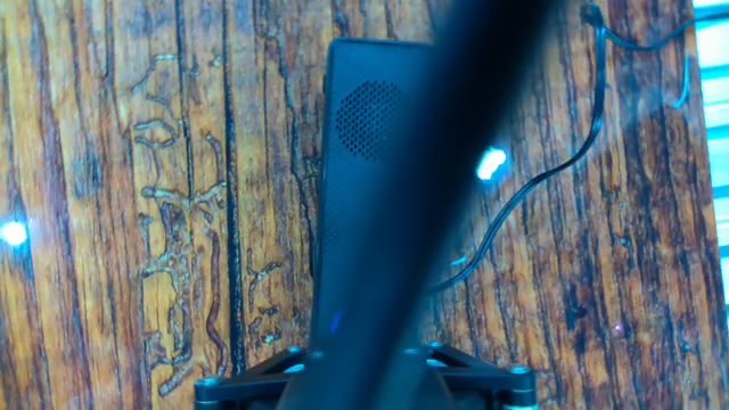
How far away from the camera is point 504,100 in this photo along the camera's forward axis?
33.6cm

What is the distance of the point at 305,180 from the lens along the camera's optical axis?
0.335m

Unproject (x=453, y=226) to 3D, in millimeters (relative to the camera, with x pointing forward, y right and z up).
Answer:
(338, 56, -9)

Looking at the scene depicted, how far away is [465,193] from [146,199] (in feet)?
0.677

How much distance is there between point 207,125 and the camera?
13.03 inches

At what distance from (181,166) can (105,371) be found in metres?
0.142

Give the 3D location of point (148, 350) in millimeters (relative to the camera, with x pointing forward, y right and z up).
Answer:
(335, -143, -89)

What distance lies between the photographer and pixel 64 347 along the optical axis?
1.095 ft

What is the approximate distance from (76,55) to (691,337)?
1.450 feet

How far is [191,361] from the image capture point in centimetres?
33.6

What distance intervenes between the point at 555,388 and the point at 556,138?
0.166m

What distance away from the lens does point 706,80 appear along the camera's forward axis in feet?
1.114

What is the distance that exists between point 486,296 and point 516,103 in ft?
0.421

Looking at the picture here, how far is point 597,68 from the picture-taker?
33.8 centimetres

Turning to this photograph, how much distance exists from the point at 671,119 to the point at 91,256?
1.273 ft

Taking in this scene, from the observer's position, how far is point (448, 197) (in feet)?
1.107

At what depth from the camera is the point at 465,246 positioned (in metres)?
0.339

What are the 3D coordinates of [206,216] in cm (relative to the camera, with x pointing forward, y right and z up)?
(33.3, -10.5, -0.3)
